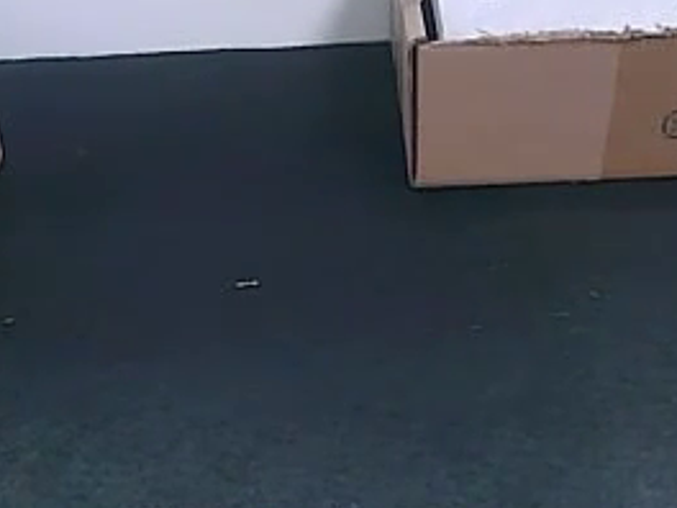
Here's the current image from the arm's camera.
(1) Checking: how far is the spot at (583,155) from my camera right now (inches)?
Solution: approximately 15.4 in
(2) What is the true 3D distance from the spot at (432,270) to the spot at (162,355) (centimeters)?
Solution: approximately 8.8 cm
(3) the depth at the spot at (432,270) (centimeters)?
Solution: approximately 36.3 cm
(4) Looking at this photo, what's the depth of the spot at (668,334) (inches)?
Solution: approximately 13.1 in
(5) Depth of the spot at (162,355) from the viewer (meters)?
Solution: approximately 0.335 m
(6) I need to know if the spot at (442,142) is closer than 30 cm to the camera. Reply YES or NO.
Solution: NO
